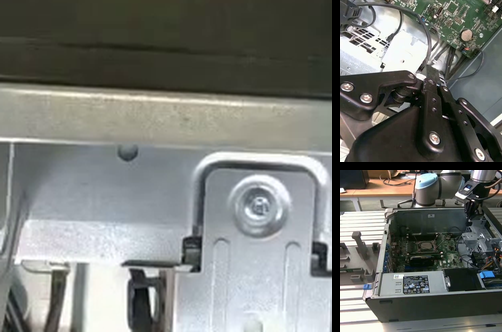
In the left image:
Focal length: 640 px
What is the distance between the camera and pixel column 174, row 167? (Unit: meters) 0.193 meters
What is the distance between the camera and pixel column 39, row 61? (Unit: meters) 0.120 meters
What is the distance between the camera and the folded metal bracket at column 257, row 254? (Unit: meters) 0.196 meters
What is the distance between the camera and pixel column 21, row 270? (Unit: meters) 0.289 meters
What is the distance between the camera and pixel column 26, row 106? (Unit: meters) 0.121 meters
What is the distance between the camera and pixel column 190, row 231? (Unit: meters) 0.195 meters
